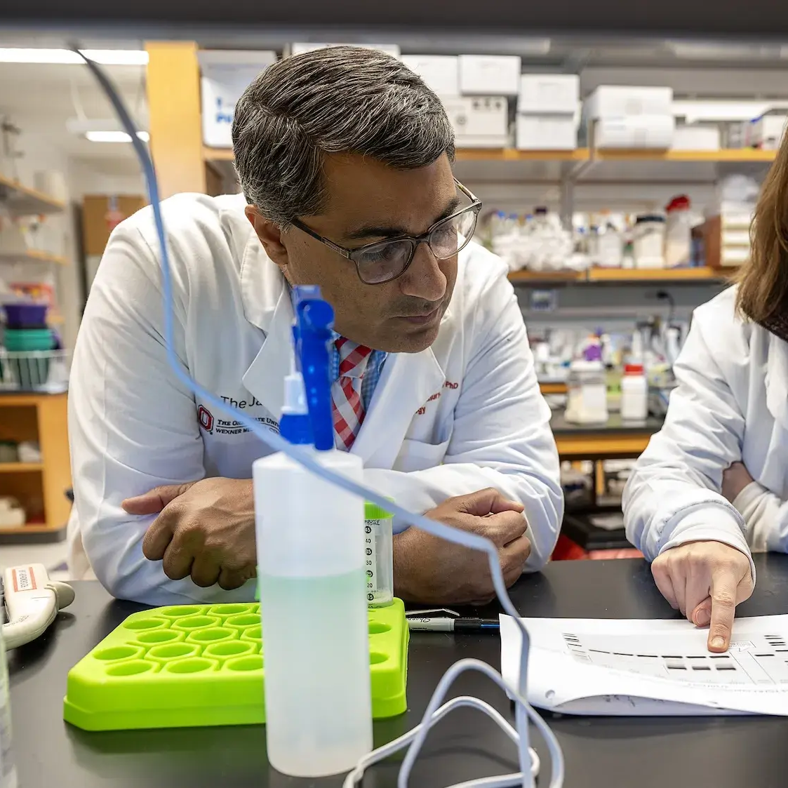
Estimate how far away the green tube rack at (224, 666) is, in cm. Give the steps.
Edge pixels: (67, 672), (407, 657)
Physical size: about 24.3 cm
Size in pixels = sqrt((407 - 67)^2 + (672 - 657)^2) = 340 px
Focal length: about 820 px
Distance from the camera = focal length * physical size / size in pixels = 820 * 24.3 / 340 = 58.6 cm
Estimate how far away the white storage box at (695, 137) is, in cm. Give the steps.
Edge pixels: (672, 139), (720, 139)
Physical size: about 17.9 cm
Size in pixels = 720 - 672 = 48 px
Distance from the camera = focal length * physical size / size in pixels = 820 * 17.9 / 48 = 305.8 cm
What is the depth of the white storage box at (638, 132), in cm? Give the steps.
Edge pixels: (591, 132), (674, 132)
Physical size: about 28.8 cm
Size in pixels = 674 - 591 = 83 px
Distance from the camera = focal length * physical size / size in pixels = 820 * 28.8 / 83 = 284.5 cm
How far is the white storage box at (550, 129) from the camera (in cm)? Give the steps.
Edge pixels: (515, 131), (577, 133)
Physical size: about 21.7 cm
Size in pixels = sqrt((577 - 515)^2 + (133 - 131)^2) = 62 px
Distance from the camera = focal length * physical size / size in pixels = 820 * 21.7 / 62 = 287.0 cm
